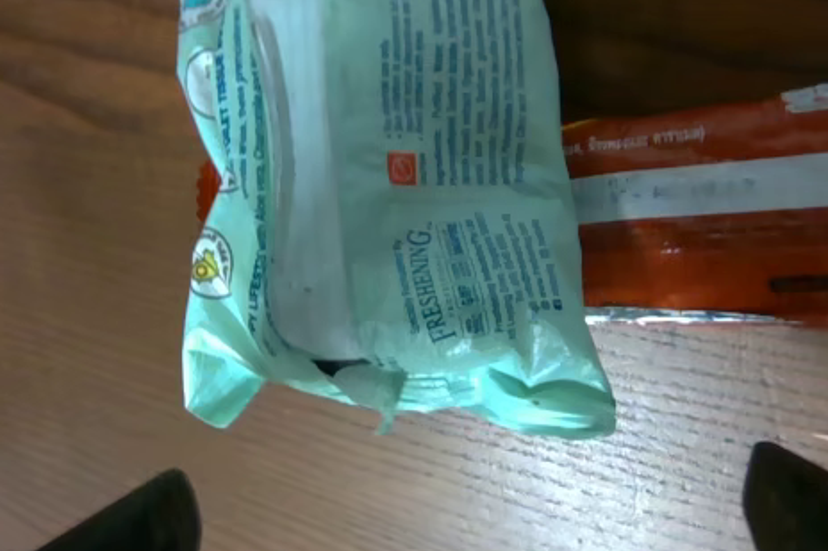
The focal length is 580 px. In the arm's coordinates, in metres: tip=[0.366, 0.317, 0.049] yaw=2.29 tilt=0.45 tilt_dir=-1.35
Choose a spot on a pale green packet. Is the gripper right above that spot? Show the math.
Pale green packet: pixel (386, 257)
Going straight down, the gripper lands at: (543, 390)
Gap right in the image ≈ -0.011 m
Gap up in the image ≈ 0.042 m
Image right, in the arm's axes = (cos(yaw), sin(yaw)) = (cos(2.29), sin(2.29)) = (-0.659, 0.752)
Image up, in the arm's axes = (-sin(yaw), cos(yaw)) = (-0.752, -0.659)
Move = gap right × image right + gap up × image up = -0.011 × (-0.659, 0.752) + 0.042 × (-0.752, -0.659) = (-0.024, -0.036) m
Target = tip + move = (0.366, 0.317) + (-0.024, -0.036) = (0.342, 0.281) m
Length of the move = √((-0.024)² + (-0.036)²) = 0.043 m
Lined up (within 0.02 m)? 0.043 ≥ 0.02, so no
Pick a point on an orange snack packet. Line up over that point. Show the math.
Orange snack packet: pixel (819, 207)
Going straight down, the gripper lands at: (543, 390)
Gap right in the image ≈ 0.051 m
Gap up in the image ≈ 0.049 m
Image right, in the arm's axes = (cos(yaw), sin(yaw)) = (cos(2.29), sin(2.29)) = (-0.659, 0.752)
Image up, in the arm's axes = (-sin(yaw), cos(yaw)) = (-0.752, -0.659)
Move = gap right × image right + gap up × image up = 0.051 × (-0.659, 0.752) + 0.049 × (-0.752, -0.659) = (-0.070, 0.006) m
Target = tip + move = (0.366, 0.317) + (-0.070, 0.006) = (0.296, 0.323) m
Length of the move = √((-0.070)² + 0.006²) = 0.070 m
Lined up before the move (within 0.02 m)? 0.070 ≥ 0.02, so no
